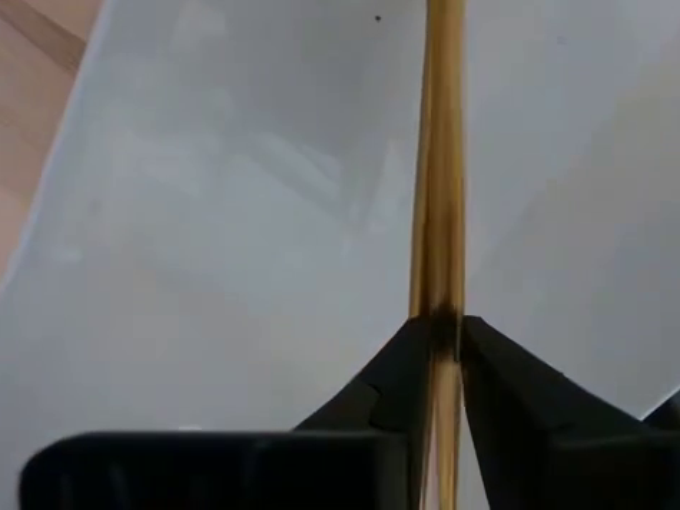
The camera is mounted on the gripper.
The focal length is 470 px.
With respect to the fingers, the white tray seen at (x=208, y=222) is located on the left.
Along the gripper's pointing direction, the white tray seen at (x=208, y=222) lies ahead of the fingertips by 0.046m.
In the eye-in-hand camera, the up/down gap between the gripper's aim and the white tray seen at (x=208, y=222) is 0.013m up.
